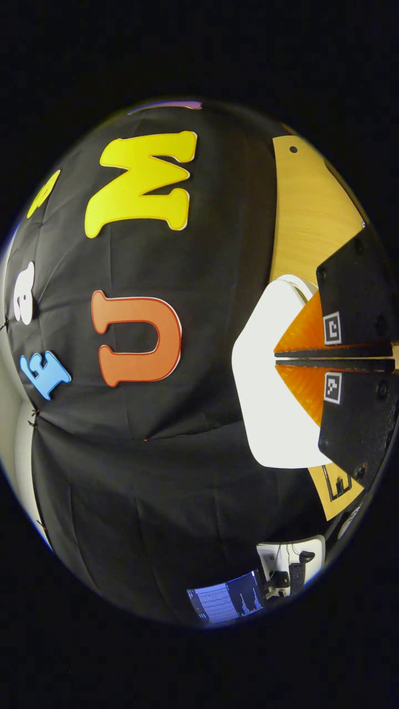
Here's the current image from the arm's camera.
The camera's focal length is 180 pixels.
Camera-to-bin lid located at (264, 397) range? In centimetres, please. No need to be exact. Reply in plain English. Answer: 19 centimetres, roughly.
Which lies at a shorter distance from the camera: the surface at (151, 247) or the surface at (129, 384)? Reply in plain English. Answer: The surface at (151, 247) sits closer.
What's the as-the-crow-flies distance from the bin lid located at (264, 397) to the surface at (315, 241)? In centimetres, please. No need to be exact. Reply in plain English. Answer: About 43 centimetres, straight-line.
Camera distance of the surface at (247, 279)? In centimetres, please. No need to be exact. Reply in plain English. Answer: Maybe 46 centimetres.
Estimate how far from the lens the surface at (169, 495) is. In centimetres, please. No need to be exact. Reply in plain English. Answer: 51 centimetres from the camera.
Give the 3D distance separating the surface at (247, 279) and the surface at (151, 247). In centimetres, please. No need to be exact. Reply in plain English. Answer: Approximately 31 centimetres.
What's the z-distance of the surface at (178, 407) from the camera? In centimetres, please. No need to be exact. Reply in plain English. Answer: That's 61 centimetres.
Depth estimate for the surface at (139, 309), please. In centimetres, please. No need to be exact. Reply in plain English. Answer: Looks like 42 centimetres.
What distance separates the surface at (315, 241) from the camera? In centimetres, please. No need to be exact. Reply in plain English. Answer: It's 29 centimetres away.
